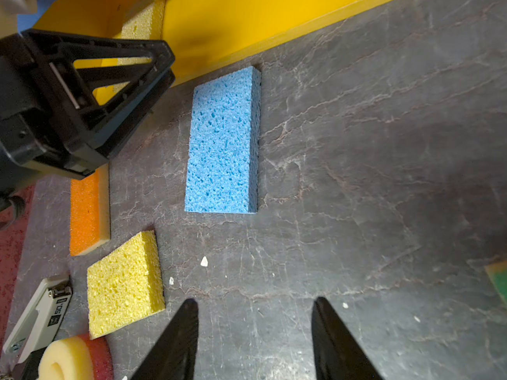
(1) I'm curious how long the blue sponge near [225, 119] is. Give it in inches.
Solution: 4.7 inches.
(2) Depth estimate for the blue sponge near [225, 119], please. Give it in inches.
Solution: 9.4 inches.
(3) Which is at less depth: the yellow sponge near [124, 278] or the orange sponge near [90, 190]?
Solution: The yellow sponge.
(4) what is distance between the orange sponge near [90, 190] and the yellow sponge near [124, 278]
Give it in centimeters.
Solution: 13.6 centimeters.
